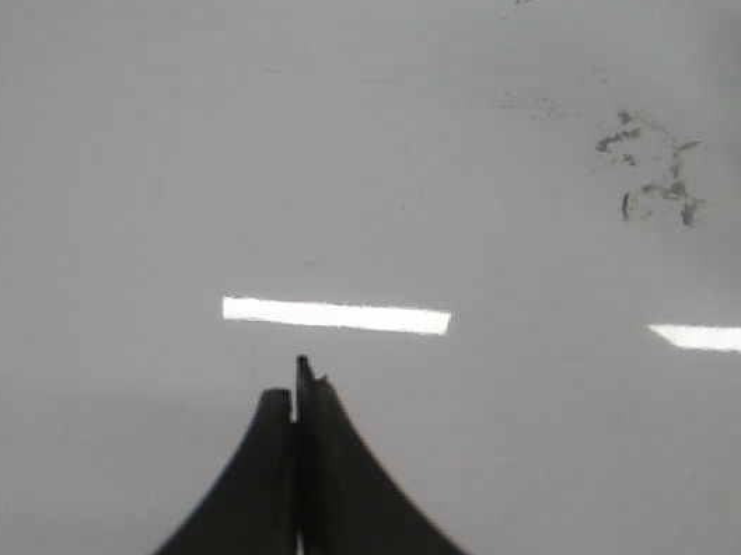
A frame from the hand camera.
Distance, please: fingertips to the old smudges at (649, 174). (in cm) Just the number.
30
